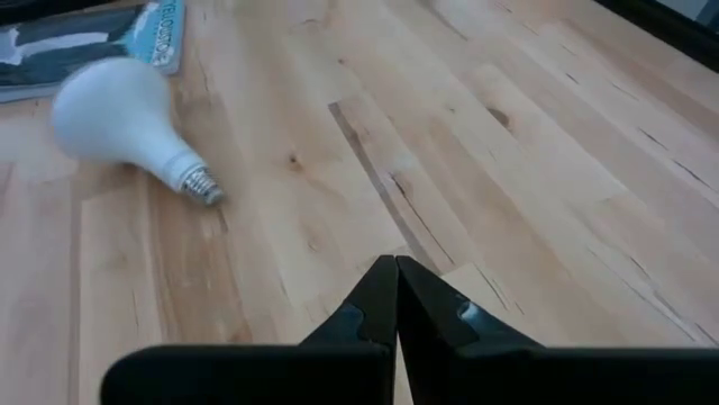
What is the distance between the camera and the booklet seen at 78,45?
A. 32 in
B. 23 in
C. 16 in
C. 16 in
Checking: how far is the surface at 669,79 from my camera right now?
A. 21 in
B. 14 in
B. 14 in
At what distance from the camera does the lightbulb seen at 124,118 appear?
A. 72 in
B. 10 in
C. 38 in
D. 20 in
B. 10 in
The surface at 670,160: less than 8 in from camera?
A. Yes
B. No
B. No
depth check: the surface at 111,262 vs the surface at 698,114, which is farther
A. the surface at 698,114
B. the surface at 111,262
A. the surface at 698,114
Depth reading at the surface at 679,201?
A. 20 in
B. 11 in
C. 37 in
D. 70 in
B. 11 in
